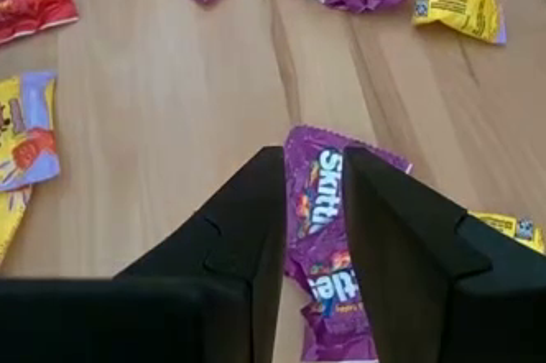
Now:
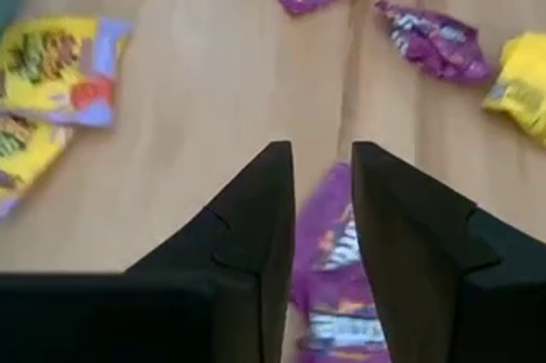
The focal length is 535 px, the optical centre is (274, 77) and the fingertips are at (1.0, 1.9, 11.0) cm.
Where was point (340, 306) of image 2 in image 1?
[334, 263]
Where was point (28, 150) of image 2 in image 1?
out of view
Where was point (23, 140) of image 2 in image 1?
out of view
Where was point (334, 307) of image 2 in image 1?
[329, 267]
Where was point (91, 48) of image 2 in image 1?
[20, 106]
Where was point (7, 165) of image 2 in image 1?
out of view
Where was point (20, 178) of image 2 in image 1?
out of view
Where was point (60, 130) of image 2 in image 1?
[16, 196]
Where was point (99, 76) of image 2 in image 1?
[36, 130]
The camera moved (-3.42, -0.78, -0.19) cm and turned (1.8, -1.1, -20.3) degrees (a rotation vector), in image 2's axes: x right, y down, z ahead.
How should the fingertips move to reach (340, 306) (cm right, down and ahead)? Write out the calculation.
Match in image 1: (334, 263)
Lens distortion: small
With the camera's turn undone = (334, 263) rotated by (-1.8, 1.1, 20.3) degrees = (273, 293)
Disparity in x = 273 − 340 = -67 px
Pixels from centre = 273 − 274 = -1 px
Depth = (focal length × move right − pixels from centre × move ahead) ÷ disparity = (535 × (-3.42) − (-1) × (-0.19)) ÷ (-67) = (-1829.7 − 0.19) ÷ (-67) = -1829.89 ÷ (-67) = 27.3 cm
Right of the camera = (x − centre x) × depth ÷ focal length = (340 − 274) × 27.3 ÷ 535 = 3.4 cm
Down from the camera = (y − centre y) × depth ÷ focal length = (306 − 77) × 27.3 ÷ 535 = 11.7 cm
From the fingertips = (right, down, depth) − fingertips = (3.4, 11.7, 27.3) − (1.0, 1.9, 11.0) = (2.4, 9.8, 16.3) cm
Is that point where the fingertips would close? no
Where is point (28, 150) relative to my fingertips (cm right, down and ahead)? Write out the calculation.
Match in image 1: out of view, so can't triangulate
Depth ≈ 28.9 cm
Right of the camera = (x − centre x) × depth ÷ focal length = (28 − 274) × 28.9 ÷ 535 = -13.3 cm
Down from the camera = (y − centre y) × depth ÷ focal length = (150 − 77) × 28.9 ÷ 535 = 3.9 cm
From the fingertips = (right, down, depth) − fingertips = (-13.3, 3.9, 28.9) − (1.0, 1.9, 11.0) = (-14.3, 2.0, 17.9) cm
Is that point where the fingertips would close? no
